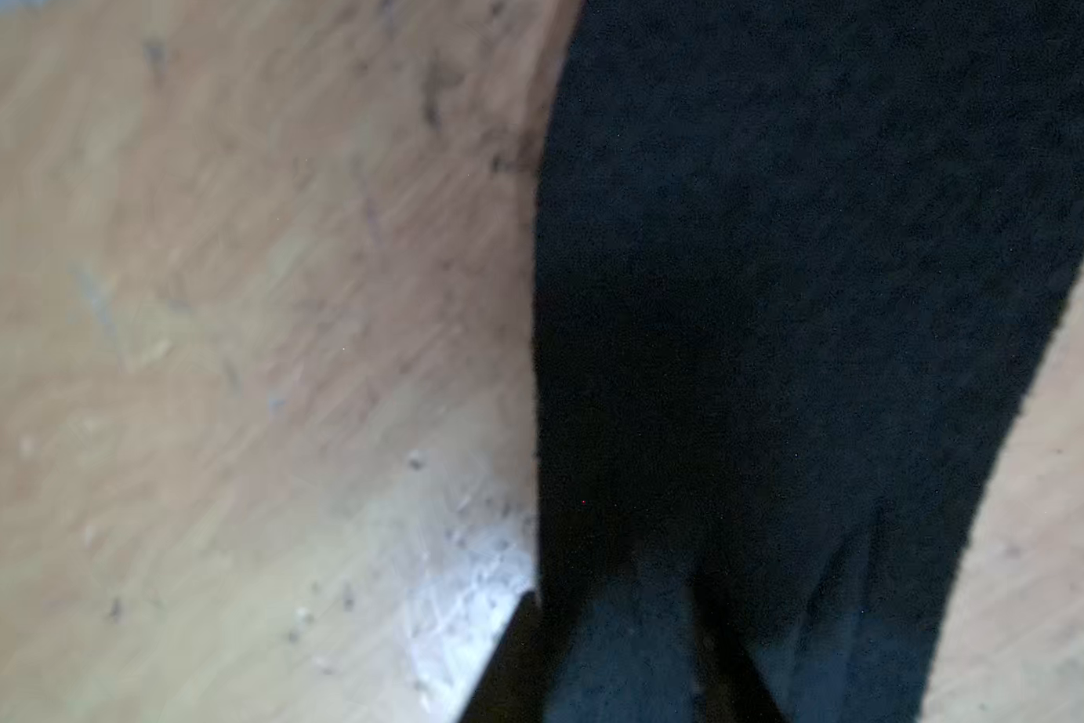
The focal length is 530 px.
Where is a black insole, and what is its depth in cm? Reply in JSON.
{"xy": [841, 107], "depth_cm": 7.7}
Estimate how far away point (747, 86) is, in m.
0.076
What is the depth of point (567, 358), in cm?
8.5
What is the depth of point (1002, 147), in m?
0.078
